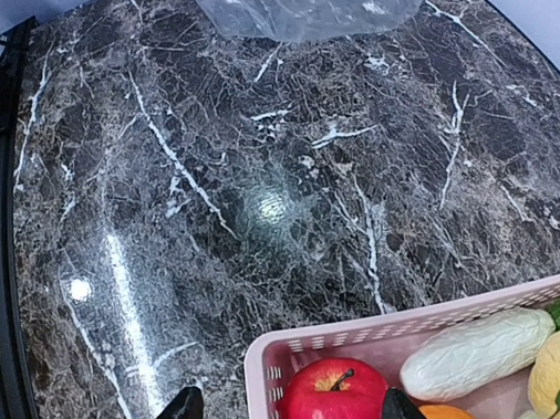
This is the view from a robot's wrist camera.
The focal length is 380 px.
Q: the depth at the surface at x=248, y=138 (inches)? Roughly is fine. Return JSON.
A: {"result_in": 15}
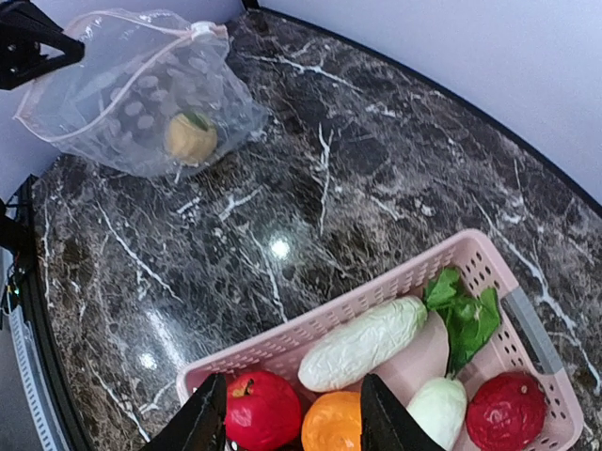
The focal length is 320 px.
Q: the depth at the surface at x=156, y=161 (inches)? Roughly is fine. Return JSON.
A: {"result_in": 15}
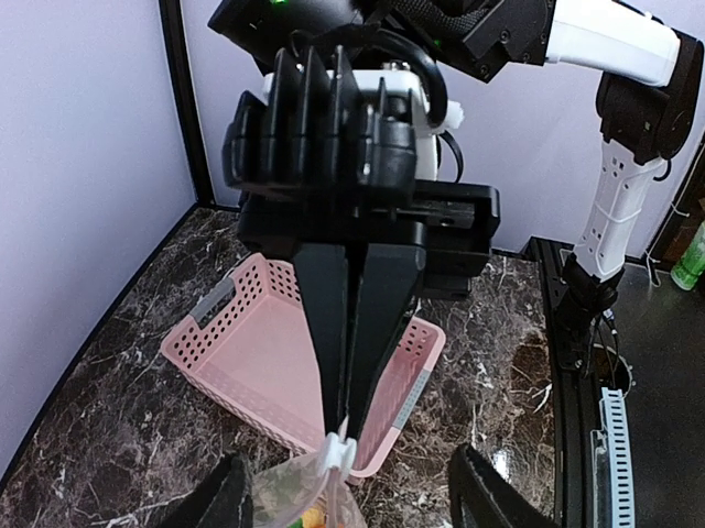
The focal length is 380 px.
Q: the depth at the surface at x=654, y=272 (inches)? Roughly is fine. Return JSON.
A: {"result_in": 24}
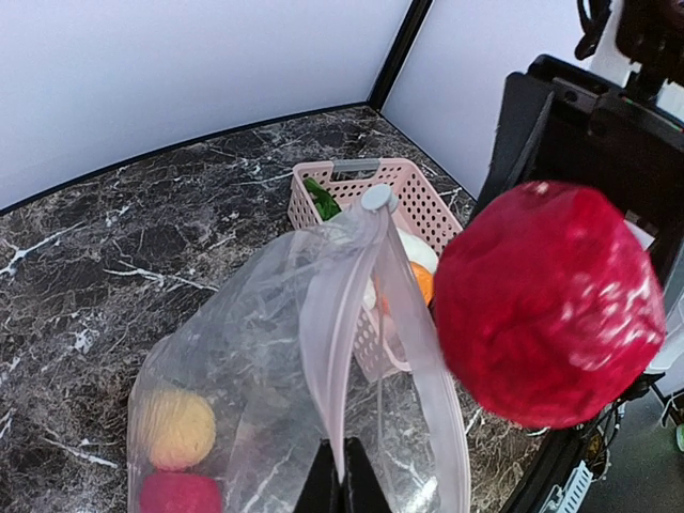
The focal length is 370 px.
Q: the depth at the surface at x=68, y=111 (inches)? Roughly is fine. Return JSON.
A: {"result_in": 15}
